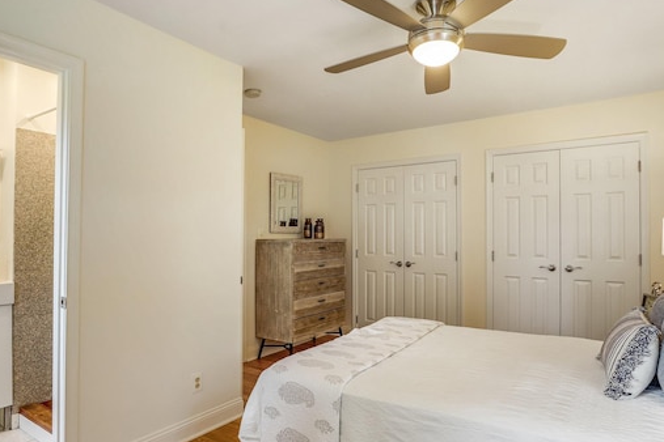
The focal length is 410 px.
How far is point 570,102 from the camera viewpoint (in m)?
3.70

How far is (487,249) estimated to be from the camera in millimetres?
4097

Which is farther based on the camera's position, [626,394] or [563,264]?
[563,264]

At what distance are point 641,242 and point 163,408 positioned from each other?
3.84 m

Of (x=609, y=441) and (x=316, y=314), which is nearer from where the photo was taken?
(x=609, y=441)

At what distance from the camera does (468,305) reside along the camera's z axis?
4.17 meters

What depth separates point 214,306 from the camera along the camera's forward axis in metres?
2.64

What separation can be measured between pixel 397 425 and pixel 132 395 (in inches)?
56.5

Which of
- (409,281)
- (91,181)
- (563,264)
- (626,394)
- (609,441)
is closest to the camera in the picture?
(609,441)

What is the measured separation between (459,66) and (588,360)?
2007 mm

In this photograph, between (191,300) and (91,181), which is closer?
(91,181)

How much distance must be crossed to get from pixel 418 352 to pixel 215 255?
1.40 meters

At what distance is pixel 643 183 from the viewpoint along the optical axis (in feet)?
11.5

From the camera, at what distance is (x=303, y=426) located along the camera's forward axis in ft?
5.94

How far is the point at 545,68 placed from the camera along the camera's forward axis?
2.96m

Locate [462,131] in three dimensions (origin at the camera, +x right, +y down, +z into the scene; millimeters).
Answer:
(1327, -905, 4276)

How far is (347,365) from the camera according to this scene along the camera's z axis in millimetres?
2015

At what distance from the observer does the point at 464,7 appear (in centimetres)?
178

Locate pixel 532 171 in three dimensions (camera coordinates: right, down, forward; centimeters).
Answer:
(187, -45, 393)

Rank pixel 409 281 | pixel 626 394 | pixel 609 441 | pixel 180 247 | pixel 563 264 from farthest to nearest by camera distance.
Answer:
pixel 409 281, pixel 563 264, pixel 180 247, pixel 626 394, pixel 609 441

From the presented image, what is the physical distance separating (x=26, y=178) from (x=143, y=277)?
4.28 feet

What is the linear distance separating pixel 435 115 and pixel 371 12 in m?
2.41

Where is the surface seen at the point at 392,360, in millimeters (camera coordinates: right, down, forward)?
(318, 743, 2157)
